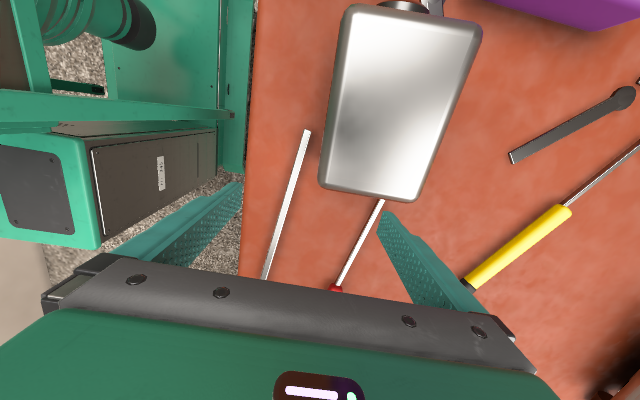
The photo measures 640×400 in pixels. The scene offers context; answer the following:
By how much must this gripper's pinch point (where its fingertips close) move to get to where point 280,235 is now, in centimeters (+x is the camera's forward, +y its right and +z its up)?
(21.8, -6.8, -5.9)

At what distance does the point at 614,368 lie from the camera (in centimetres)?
56.3

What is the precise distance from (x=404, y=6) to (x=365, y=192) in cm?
21.5

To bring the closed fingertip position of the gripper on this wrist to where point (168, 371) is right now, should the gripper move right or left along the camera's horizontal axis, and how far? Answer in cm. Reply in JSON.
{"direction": "left", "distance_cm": 2.3}

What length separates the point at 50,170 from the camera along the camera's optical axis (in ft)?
1.182

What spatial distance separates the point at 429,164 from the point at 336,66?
0.153 meters

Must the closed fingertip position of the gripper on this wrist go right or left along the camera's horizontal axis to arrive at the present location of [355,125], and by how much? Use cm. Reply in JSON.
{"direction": "right", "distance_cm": 4.7}

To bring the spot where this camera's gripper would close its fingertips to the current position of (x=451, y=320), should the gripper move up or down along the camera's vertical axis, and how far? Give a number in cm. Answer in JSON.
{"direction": "down", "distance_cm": 3.2}

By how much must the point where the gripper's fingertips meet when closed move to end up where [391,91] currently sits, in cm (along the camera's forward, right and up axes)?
(2.7, 8.2, 12.2)

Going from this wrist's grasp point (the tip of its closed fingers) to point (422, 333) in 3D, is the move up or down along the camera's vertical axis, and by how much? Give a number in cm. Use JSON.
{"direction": "down", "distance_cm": 3.2}

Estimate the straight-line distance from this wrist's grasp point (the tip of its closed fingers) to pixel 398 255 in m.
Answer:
0.085

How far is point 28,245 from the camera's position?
1207 millimetres

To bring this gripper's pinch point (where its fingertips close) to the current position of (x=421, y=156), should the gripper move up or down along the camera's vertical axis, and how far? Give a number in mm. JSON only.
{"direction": "up", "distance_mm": 59}

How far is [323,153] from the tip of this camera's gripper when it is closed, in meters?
0.096

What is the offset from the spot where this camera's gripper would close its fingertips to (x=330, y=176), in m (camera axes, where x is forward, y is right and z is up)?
(0.076, 0.020, 0.038)

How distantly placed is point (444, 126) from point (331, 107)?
0.126 m

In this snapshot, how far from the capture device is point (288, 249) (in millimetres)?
436

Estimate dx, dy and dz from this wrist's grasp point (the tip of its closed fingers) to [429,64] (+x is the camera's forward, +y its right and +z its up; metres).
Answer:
(0.013, 0.115, 0.142)

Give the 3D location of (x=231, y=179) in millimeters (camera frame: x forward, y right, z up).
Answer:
(1163, -458, 106)

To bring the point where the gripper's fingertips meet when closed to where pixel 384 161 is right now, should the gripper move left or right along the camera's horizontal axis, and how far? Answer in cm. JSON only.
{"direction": "right", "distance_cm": 8.4}
